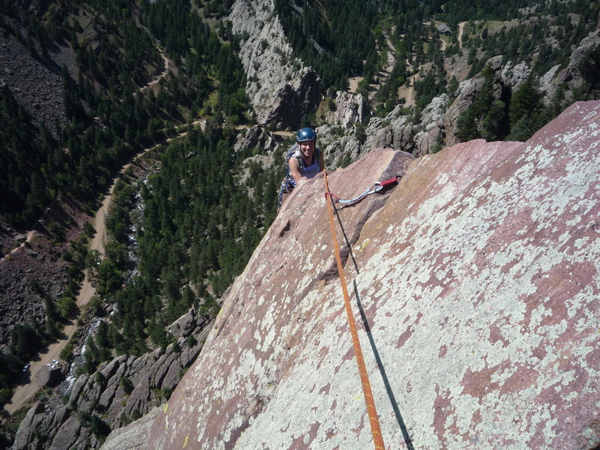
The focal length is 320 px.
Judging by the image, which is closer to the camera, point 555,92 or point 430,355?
point 430,355

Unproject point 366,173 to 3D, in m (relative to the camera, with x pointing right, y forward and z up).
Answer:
(1.73, 8.32, 1.34)

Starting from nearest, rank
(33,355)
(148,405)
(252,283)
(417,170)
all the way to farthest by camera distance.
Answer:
(417,170)
(252,283)
(148,405)
(33,355)

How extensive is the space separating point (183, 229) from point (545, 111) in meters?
71.4

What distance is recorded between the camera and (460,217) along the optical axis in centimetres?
495

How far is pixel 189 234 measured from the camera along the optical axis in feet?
257

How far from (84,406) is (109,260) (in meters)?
30.6

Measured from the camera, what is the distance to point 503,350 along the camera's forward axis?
3.28 meters

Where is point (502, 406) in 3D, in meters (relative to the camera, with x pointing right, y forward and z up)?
(1.92, 3.02, -1.72)

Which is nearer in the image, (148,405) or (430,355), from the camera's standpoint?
(430,355)

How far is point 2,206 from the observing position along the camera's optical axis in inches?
2758

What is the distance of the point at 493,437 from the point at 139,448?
13561 millimetres

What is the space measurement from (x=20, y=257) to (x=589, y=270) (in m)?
84.6

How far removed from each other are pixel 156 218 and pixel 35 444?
156 ft

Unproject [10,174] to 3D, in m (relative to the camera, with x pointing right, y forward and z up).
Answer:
(-67.65, 74.75, 11.85)

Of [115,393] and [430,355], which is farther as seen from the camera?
[115,393]

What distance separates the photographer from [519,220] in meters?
4.11

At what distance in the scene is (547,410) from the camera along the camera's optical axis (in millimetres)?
2746

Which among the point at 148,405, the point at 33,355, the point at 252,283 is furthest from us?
the point at 33,355

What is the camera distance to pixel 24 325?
5462cm

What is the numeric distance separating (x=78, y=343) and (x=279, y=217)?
64.1 m

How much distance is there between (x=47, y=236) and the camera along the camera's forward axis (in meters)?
70.2

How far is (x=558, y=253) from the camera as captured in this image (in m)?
3.44
